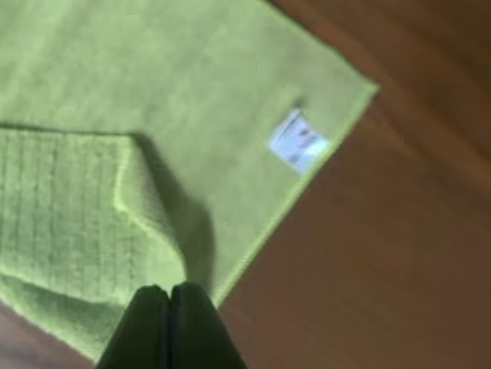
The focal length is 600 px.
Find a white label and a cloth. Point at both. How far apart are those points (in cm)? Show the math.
White label: pixel (297, 141), depth ≈ 29.1 cm
Cloth: pixel (15, 84), depth ≈ 28.9 cm
Gap across the image ≈ 13.8 cm
Depth gap = 29.1 - 28.9 = 0.2 cm
Straight-line distance = √(gap across the image² + depth gap²) = √(13.8² + 0.2²) = 13.8 cm
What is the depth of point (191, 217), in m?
0.292
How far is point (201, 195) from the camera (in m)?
0.292
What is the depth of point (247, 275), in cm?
29.5
